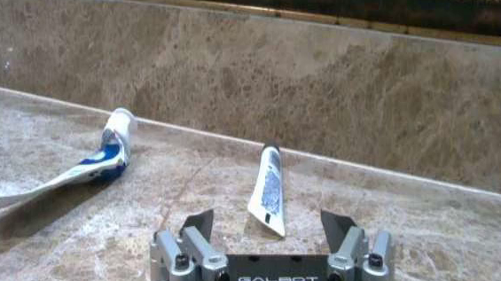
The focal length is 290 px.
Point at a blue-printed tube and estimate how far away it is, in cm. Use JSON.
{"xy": [83, 167], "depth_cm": 25.6}
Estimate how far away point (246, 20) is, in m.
0.356
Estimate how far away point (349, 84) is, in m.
0.342
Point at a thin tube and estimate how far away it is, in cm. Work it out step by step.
Position in the image: (266, 190)
Endpoints: (253, 192), (282, 191)
Apparent span = sqrt((282 - 253)^2 + (192 - 191)^2) = 29 px
Real span ≈ 2.8 cm
Distance = focal length * real span / apparent span = 290 * 2.8 / 29 = 28.0 cm
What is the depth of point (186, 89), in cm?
39.2
